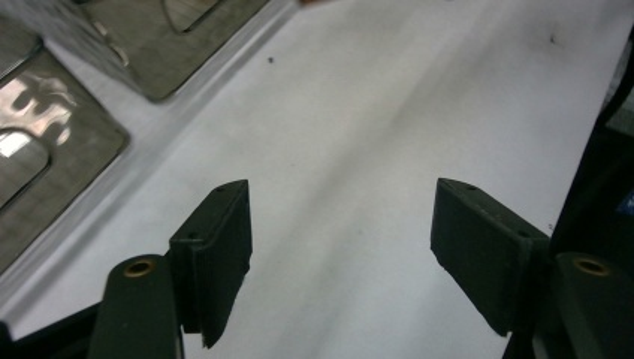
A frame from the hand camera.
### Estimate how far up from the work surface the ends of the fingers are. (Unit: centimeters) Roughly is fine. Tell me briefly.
I'd estimate 7 centimetres.

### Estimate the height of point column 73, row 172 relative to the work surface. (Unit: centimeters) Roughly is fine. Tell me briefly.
It's 2 centimetres up.

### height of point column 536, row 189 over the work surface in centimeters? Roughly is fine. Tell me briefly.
Its height is 0 centimetres.

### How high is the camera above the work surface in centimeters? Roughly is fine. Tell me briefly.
It's 18 centimetres up.

